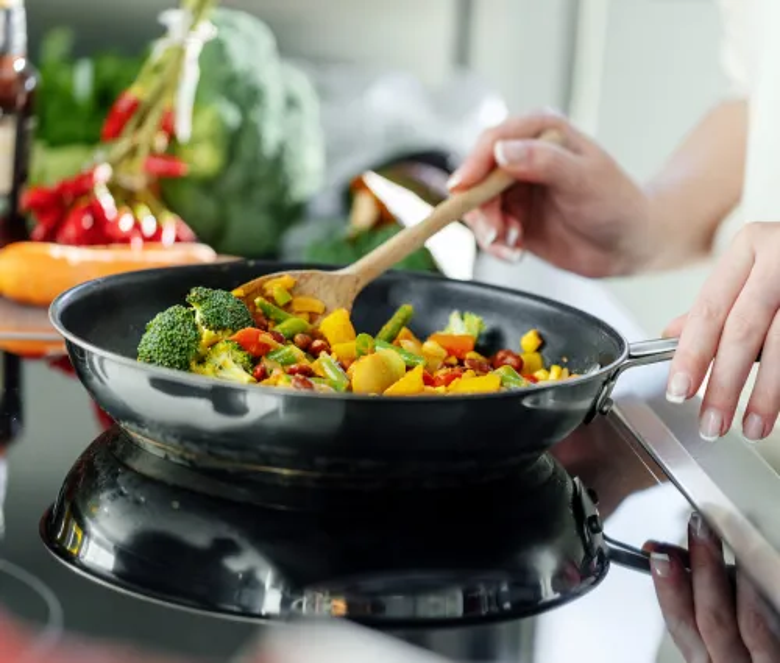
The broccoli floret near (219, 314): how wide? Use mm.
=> Approximately 30 millimeters.
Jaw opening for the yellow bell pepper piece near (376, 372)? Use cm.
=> Approximately 2.6 centimeters.
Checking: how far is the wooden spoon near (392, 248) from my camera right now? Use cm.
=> Approximately 111.4 centimeters.
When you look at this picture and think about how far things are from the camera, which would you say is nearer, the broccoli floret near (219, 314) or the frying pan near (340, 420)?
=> The frying pan.
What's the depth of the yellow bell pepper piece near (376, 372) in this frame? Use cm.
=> Approximately 96.4 centimeters.
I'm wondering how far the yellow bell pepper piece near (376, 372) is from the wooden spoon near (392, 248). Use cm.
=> Approximately 16.3 centimeters.
